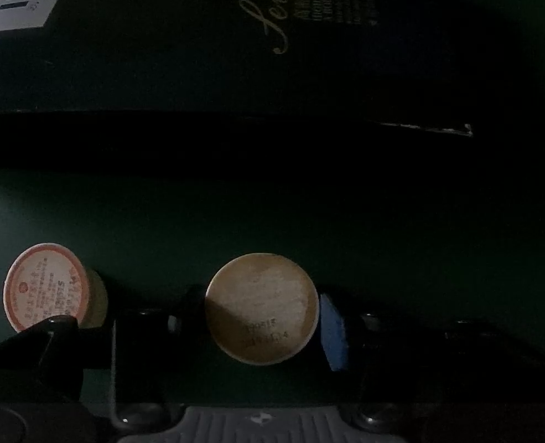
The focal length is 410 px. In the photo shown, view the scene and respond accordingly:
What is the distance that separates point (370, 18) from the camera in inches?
6.22

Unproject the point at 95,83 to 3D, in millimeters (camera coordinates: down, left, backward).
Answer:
(-53, 69, -144)

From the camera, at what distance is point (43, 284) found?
0.14m

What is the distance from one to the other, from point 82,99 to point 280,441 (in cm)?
13.9

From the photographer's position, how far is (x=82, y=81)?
5.69 inches

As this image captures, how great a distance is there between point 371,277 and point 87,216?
0.418 feet

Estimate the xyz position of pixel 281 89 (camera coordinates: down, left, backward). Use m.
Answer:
(-0.047, -0.004, -0.144)

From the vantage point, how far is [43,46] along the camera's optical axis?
151mm

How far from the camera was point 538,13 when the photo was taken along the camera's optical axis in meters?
0.24

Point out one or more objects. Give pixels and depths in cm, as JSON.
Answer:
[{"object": "closed black box", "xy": [182, 36], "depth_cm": 15.2}, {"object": "dark green mat", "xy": [514, 202], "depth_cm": 18.3}, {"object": "tan round tub", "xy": [261, 308], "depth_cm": 12.3}, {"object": "pink printed lid", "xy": [44, 293], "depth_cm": 13.9}]

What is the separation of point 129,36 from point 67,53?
28 mm

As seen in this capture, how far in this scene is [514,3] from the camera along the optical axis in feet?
0.78

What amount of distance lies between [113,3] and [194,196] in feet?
0.32

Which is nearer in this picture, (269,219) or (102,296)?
(102,296)

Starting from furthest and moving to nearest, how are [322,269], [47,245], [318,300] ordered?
[322,269] > [47,245] > [318,300]

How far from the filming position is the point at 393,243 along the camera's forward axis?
0.17 metres

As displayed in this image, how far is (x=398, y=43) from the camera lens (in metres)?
0.15

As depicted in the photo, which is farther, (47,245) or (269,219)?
(269,219)
